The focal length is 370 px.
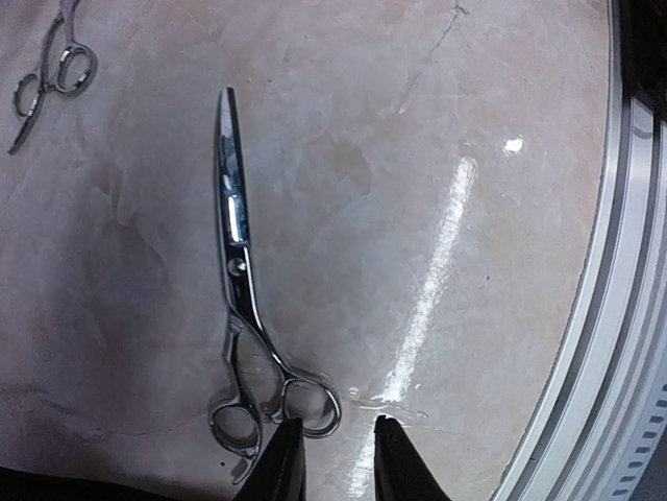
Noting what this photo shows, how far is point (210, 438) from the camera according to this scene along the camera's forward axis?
142 mm

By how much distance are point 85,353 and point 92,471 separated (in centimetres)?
6.9

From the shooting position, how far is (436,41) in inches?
5.68

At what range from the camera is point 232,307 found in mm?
141

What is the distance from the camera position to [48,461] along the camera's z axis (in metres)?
0.14

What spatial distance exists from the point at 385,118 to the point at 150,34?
116 mm

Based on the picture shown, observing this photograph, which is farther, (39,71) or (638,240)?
(638,240)

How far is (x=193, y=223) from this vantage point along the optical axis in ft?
0.46

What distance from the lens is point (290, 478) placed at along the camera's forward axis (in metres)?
0.07

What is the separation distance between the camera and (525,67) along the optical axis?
147 mm

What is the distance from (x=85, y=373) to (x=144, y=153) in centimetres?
10.4

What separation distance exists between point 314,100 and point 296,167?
0.096ft

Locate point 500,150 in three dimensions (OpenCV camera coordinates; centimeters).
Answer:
(7.3, -4.4, 14.7)

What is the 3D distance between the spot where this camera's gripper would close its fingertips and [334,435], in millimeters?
58

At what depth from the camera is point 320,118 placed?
142mm

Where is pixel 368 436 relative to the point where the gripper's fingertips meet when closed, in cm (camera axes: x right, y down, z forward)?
(1.3, 3.0, 5.2)

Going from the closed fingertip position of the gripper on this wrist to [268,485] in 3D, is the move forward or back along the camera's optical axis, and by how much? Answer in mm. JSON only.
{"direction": "back", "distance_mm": 32}

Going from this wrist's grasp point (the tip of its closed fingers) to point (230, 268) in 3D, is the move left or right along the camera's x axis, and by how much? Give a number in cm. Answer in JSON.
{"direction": "left", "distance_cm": 4.2}

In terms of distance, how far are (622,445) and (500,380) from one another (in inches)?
4.63

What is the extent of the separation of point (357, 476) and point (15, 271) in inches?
7.58

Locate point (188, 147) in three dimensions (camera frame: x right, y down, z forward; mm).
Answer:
(-60, -42, 139)

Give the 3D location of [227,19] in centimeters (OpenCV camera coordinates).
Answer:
(-4.8, -10.4, 13.8)

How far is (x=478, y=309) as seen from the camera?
5.81 inches
